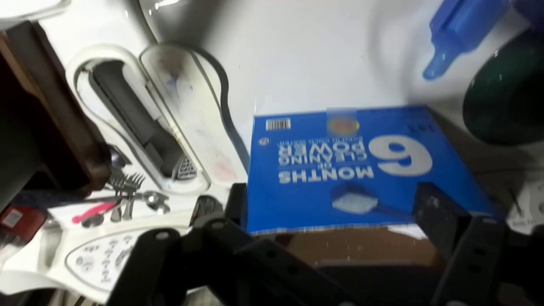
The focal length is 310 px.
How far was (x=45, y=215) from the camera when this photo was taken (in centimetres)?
67.8

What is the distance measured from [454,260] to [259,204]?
0.287m

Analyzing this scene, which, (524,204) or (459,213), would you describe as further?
(524,204)

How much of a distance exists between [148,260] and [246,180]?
50.9cm

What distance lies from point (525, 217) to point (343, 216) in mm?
402

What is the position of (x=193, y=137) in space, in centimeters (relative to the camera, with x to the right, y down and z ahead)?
(-13.9, -3.1, 53.5)

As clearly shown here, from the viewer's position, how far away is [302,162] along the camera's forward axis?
41.4 centimetres

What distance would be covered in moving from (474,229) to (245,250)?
82 mm

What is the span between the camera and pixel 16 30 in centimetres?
40.5

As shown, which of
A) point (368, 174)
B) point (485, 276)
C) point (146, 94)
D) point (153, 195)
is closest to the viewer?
point (485, 276)

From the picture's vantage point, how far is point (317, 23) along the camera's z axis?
429mm

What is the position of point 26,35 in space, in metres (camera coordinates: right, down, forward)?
(-0.332, -0.161, 0.418)

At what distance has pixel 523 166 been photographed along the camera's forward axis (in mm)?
566

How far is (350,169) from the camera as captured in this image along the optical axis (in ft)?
1.302

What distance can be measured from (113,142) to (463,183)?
0.533 m

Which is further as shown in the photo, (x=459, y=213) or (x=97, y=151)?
(x=97, y=151)

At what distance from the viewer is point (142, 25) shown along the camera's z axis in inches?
16.60

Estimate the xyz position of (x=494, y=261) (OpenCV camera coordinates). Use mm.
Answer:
(62, 30, 88)

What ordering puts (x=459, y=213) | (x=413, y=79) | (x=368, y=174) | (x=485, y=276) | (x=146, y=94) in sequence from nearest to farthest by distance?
(x=485, y=276), (x=459, y=213), (x=368, y=174), (x=413, y=79), (x=146, y=94)

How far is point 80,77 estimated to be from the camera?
465 mm

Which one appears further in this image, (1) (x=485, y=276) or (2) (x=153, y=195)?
(2) (x=153, y=195)

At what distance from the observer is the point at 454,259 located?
0.089 m

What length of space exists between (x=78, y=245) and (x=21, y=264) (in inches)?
5.70
